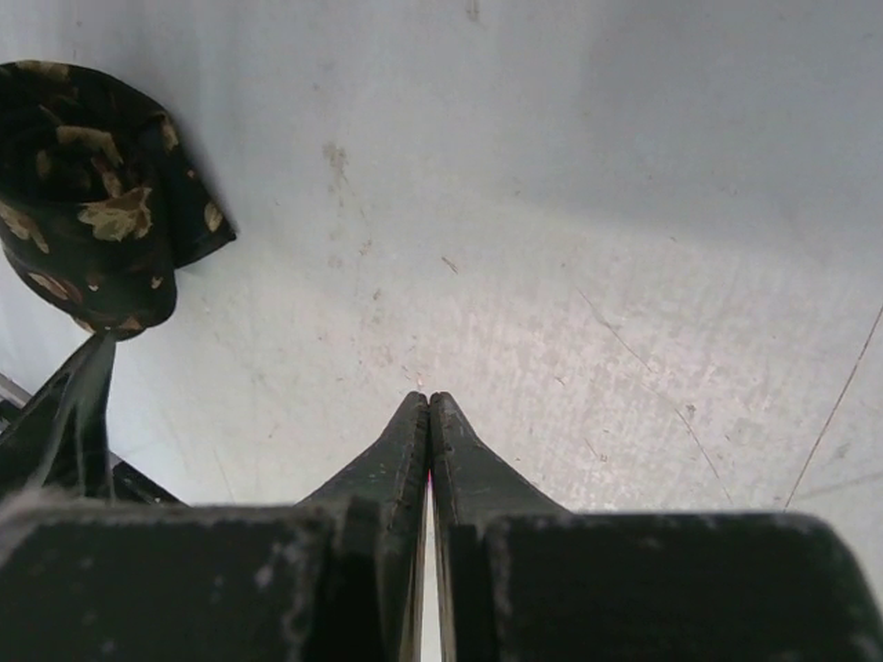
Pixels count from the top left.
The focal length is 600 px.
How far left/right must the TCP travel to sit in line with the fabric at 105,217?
Just about 12 centimetres to the left.
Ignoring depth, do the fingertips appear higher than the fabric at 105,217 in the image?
No.
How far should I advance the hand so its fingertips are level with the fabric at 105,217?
9 centimetres along the approach axis.
